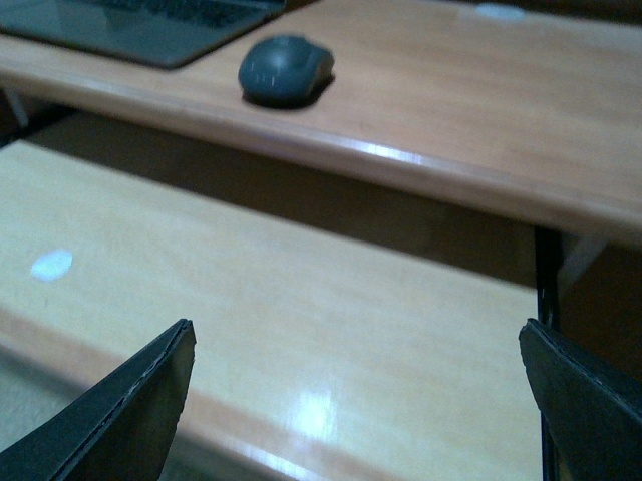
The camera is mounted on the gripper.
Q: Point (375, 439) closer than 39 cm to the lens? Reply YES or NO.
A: YES
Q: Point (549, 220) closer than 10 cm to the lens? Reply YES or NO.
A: NO
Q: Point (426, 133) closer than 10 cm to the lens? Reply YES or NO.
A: NO
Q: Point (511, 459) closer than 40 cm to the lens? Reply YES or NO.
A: YES
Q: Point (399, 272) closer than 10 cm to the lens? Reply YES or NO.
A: NO
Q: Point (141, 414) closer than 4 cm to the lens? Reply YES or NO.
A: NO
